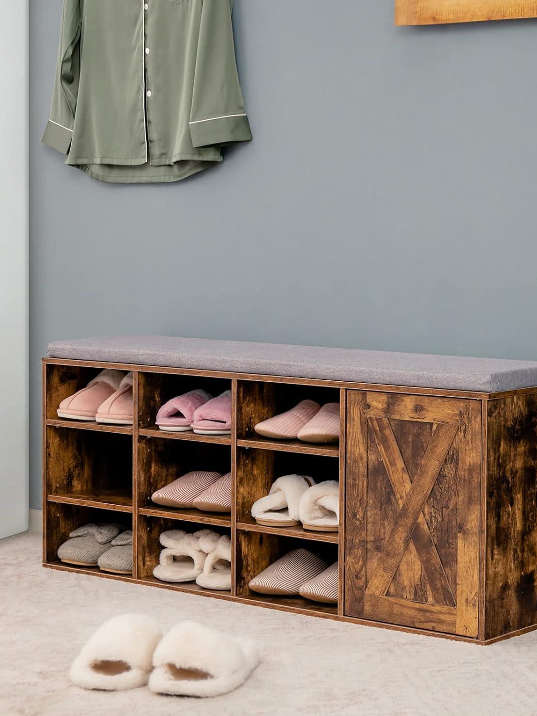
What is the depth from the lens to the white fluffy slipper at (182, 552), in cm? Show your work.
Opposite edges: (159, 538), (220, 538)
Physical size parallel to the image plane: about 16.6 cm
Size in pixels = 220 - 159 = 61 px
Focal length: about 1000 px
Depth = focal length * physical size / size in pixels = 1000 * 16.6 / 61 = 272.1 cm
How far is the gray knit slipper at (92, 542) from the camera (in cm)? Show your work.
Opposite edges: (58, 558), (120, 526)
Physical size parallel to the image plane: about 19.8 cm
Size in pixels = sqrt((120 - 58)^2 + (558 - 526)^2) = 70 px
Depth = focal length * physical size / size in pixels = 1000 * 19.8 / 70 = 282.9 cm
